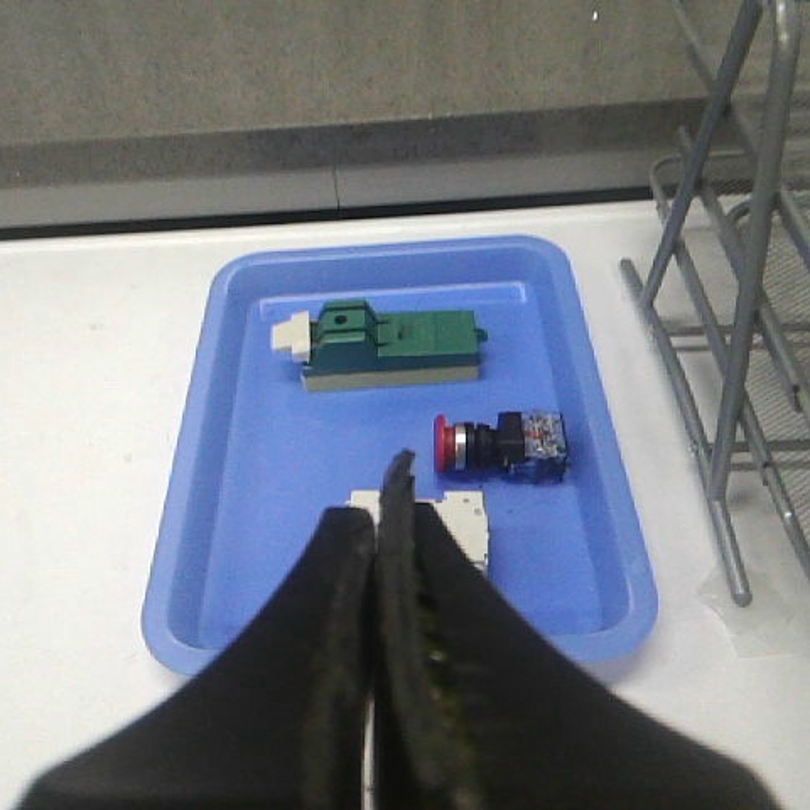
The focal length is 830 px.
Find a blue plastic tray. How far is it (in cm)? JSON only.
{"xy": [270, 454], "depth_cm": 52.5}
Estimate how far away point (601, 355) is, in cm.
56.7
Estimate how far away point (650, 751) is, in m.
0.061
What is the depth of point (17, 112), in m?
0.680
